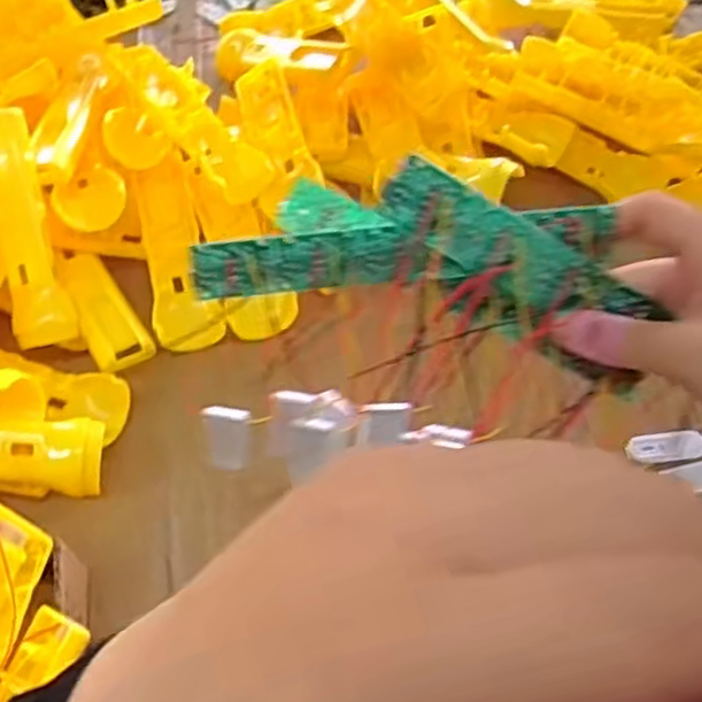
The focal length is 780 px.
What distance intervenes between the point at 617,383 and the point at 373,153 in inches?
13.25

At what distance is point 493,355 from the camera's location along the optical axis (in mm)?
349

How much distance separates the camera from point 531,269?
12.92 inches

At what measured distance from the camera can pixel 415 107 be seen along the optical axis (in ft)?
2.054

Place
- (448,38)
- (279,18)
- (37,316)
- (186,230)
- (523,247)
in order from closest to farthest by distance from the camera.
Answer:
(523,247) → (37,316) → (186,230) → (448,38) → (279,18)

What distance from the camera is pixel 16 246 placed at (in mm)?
535

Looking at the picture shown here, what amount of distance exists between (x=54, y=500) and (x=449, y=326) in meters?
0.311

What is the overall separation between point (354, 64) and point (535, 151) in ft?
0.528

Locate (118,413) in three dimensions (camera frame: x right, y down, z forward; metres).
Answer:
(-0.162, 0.043, 0.528)

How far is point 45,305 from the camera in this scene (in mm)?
537

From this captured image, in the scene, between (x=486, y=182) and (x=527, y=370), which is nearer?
(x=527, y=370)

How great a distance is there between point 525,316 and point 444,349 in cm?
3.6

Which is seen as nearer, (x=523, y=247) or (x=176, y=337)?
(x=523, y=247)

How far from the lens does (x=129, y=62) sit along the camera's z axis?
623 millimetres

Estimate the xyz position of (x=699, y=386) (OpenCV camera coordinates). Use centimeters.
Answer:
(13.6, 1.5, 32.1)

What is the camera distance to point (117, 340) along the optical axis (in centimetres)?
53.4

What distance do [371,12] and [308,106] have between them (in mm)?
91

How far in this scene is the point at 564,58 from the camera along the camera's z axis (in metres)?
0.689

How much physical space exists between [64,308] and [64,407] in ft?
0.232

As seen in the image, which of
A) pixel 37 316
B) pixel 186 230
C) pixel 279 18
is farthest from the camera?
pixel 279 18

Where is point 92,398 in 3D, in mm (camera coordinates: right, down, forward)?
(-181, 33, 529)

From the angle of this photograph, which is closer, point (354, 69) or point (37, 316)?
point (37, 316)

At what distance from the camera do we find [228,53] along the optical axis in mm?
723
